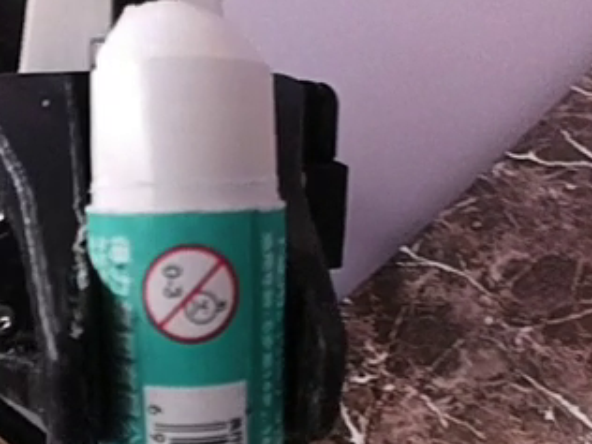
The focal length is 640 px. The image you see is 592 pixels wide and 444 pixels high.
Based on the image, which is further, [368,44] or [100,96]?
[368,44]

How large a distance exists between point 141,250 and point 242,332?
1.4 centimetres

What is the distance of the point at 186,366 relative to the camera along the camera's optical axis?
0.218 feet

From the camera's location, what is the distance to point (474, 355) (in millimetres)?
513

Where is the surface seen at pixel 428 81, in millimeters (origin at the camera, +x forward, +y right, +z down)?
(694, 148, -154)

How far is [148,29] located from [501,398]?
45.5cm

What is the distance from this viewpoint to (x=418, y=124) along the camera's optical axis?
0.70 m

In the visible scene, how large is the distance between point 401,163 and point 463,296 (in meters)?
0.20

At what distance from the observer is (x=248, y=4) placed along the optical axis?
24.55 inches

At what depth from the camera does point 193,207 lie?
66mm

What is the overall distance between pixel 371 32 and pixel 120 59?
63.3 cm

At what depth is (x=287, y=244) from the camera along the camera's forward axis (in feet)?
0.27

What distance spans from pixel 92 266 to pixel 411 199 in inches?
26.79

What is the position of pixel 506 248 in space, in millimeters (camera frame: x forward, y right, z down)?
(586, 199, 23)

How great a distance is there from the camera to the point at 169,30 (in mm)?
67

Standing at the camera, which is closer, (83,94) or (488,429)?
(83,94)

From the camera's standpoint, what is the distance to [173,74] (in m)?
0.07

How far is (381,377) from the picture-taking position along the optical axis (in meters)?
0.57

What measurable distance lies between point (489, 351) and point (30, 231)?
480 millimetres

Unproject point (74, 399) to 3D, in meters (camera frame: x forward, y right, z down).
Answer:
(0.063, -0.023, 0.019)

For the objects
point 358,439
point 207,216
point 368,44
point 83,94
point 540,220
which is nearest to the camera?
point 207,216

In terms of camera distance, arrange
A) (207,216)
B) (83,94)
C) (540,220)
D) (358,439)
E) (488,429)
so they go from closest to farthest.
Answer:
(207,216) < (83,94) < (488,429) < (358,439) < (540,220)

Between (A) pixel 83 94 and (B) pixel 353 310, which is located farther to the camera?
(B) pixel 353 310
